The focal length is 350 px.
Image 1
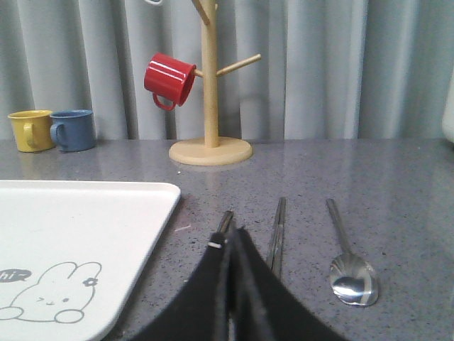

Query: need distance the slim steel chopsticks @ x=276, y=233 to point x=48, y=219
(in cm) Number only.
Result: 25.1
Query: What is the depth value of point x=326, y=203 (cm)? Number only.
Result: 42.2
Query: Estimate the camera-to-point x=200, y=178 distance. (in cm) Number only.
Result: 51.2
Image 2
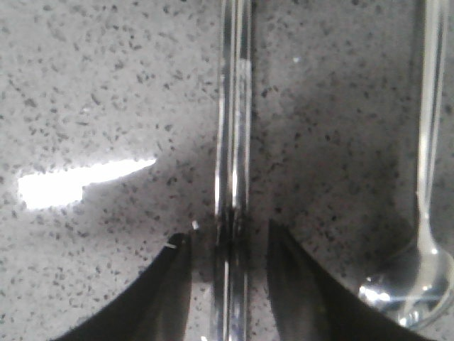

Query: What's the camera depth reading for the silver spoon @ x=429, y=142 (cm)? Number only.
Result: 12.3
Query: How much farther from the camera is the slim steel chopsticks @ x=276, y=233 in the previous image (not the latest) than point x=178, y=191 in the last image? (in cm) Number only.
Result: 22.8
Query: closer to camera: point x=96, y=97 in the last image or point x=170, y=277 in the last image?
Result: point x=170, y=277 in the last image
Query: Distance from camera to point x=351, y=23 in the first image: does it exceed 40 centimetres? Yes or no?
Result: yes
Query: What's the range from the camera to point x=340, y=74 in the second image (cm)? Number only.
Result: 11.7
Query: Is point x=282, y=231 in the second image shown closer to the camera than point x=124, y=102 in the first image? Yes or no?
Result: yes
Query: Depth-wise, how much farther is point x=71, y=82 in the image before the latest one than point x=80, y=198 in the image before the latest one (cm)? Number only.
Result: 28.1
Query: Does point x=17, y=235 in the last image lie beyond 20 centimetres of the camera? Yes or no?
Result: no
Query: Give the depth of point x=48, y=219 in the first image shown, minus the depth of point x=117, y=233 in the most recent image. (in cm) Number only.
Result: 26.5
